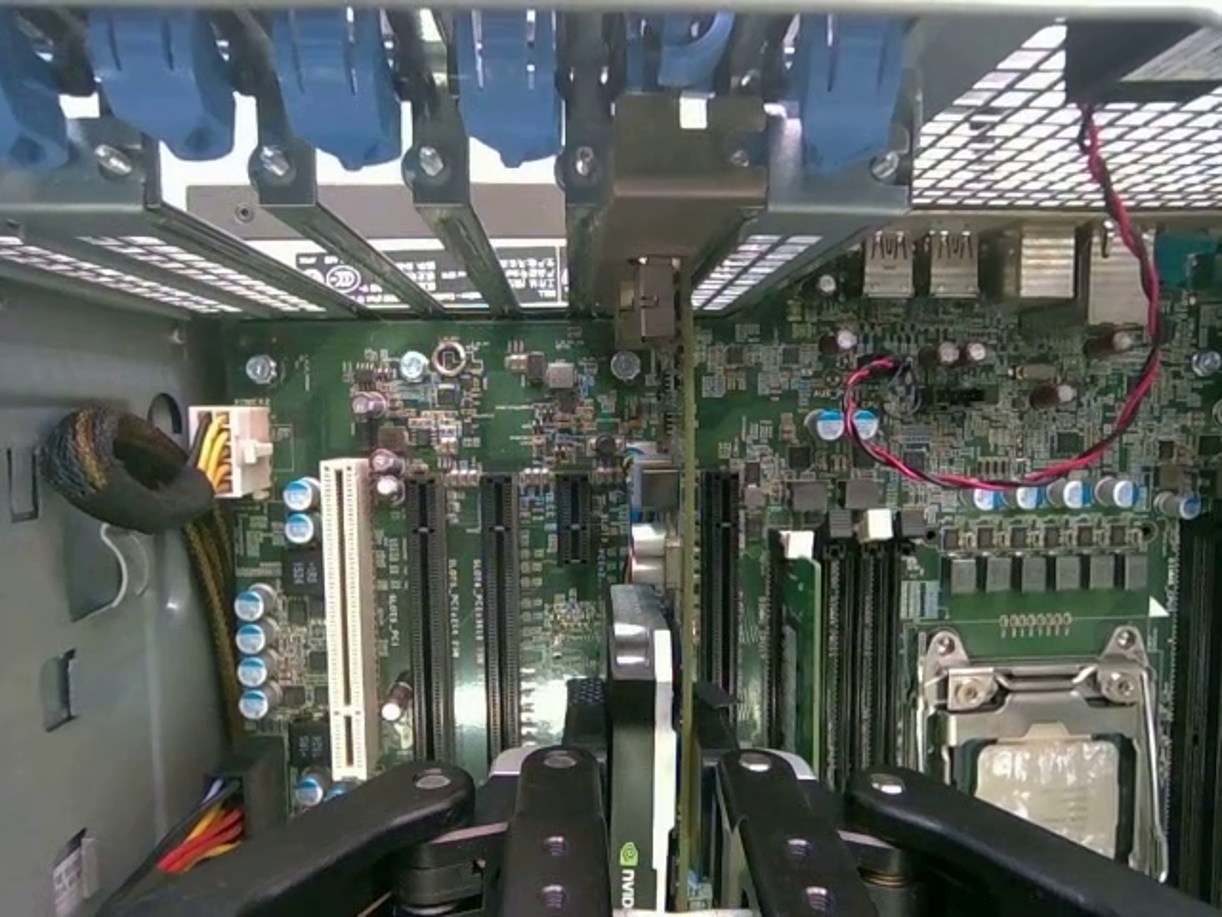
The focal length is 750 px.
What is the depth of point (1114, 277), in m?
0.186
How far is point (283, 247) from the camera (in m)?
0.131
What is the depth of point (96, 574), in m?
0.162
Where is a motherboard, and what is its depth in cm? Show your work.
Location: (478, 476)
Endpoints: (236, 505), (1191, 580)
Apparent span = sqrt((1191 - 236)^2 + (580 - 505)^2) = 958 px
Real span: about 27.7 cm
Distance = focal length * real span / apparent span = 750 * 27.7 / 958 = 21.7 cm
